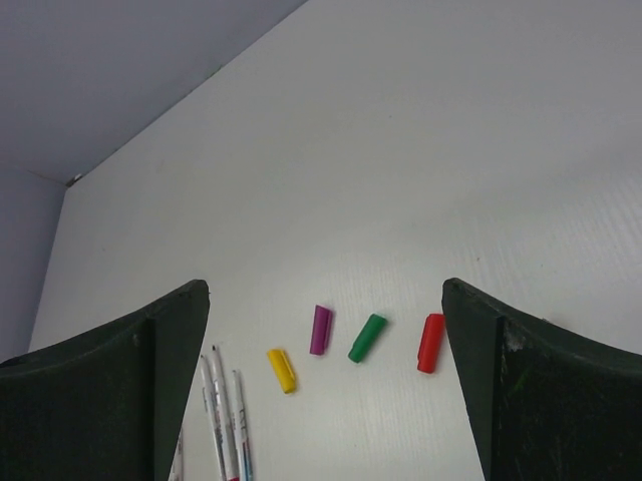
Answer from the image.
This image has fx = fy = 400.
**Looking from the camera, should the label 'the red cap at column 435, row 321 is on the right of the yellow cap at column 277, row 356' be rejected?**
no

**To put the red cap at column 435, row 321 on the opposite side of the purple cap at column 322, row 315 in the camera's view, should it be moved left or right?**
left

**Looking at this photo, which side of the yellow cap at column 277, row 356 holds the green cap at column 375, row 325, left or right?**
right

